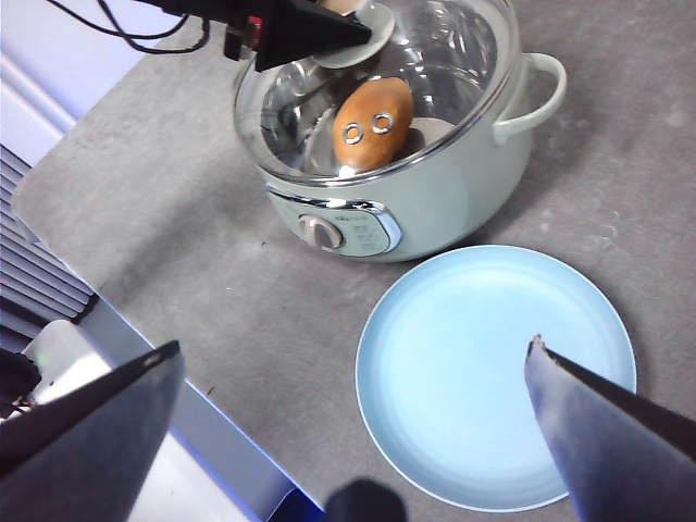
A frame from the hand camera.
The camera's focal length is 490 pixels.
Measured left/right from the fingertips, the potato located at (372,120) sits 1.4 centimeters right.
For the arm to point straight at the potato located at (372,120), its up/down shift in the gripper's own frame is 3.2 centimeters up.
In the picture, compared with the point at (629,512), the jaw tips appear higher.
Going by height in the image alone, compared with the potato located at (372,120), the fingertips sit lower.
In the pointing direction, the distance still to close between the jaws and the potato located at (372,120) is 31.7 centimeters.
